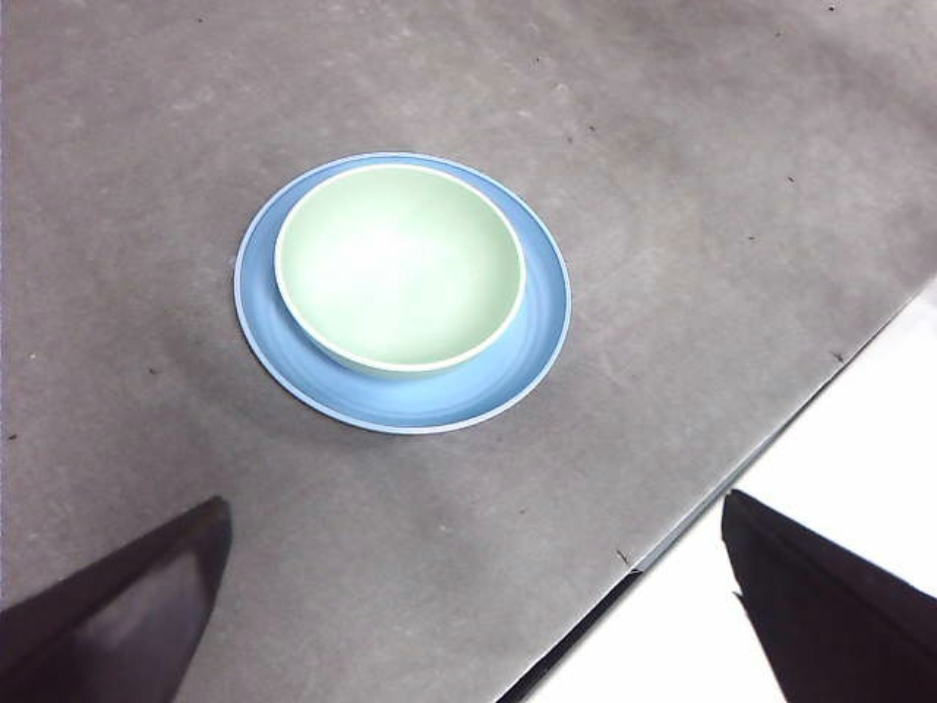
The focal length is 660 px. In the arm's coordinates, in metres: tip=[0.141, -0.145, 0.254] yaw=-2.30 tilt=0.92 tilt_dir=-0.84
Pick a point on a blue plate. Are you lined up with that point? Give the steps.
Blue plate: at (483, 387)
Spot straight below the gripper: (415, 669)
Gap right in the picture ≈ 0.033 m
Gap up in the picture ≈ 0.149 m
Picture right, in the arm's axes = (cos(yaw), sin(yaw)) = (cos(-2.30), sin(-2.30)) = (-0.666, -0.746)
Picture up, in the arm's axes = (-sin(yaw), cos(yaw)) = (0.746, -0.666)
Move = gap right × picture right + gap up × picture up = 0.033 × (-0.666, -0.746) + 0.149 × (0.746, -0.666) = (0.089, -0.124) m
New position = tip + move = (0.141, -0.145) + (0.089, -0.124) = (0.230, -0.269) m
Length of the move = √(0.089² + (-0.124)²) = 0.153 m
Lined up (within 0.02 m)? 0.153 ≥ 0.02, so no
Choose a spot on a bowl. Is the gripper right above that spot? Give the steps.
Bowl: at (401, 271)
Spot straight below the gripper: (415, 669)
Gap right in the picture ≈ -0.019 m
Gap up in the picture ≈ 0.227 m
Picture right, in the arm's axes = (cos(yaw), sin(yaw)) = (cos(-2.30), sin(-2.30)) = (-0.666, -0.746)
Picture up, in the arm's axes = (-sin(yaw), cos(yaw)) = (0.746, -0.666)
Move = gap right × picture right + gap up × picture up = -0.019 × (-0.666, -0.746) + 0.227 × (0.746, -0.666) = (0.182, -0.137) m
New position = tip + move = (0.141, -0.145) + (0.182, -0.137) = (0.323, -0.282) m
Length of the move = √(0.182² + (-0.137)²) = 0.228 m
Lined up (within 0.02 m)? 0.228 ≥ 0.02, so no
